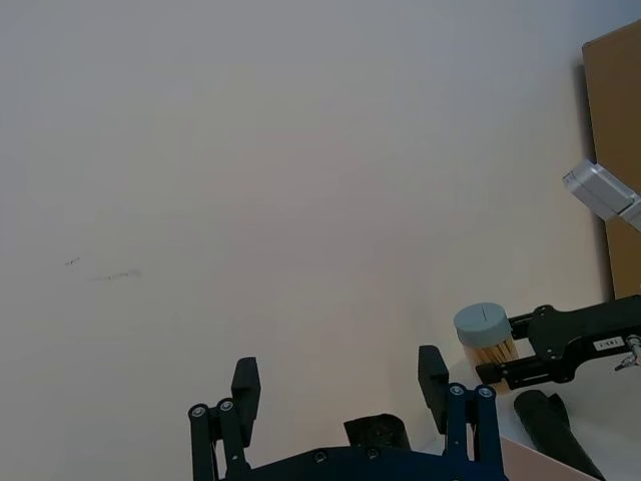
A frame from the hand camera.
Input: How far is the lid from where the picture was taken? Tell me briefly.
Output: 36.8 centimeters from the camera.
Input: How wide is the lid, so I know how far to open the claw? Tell me briefly.
Output: Just about 4.8 centimeters.
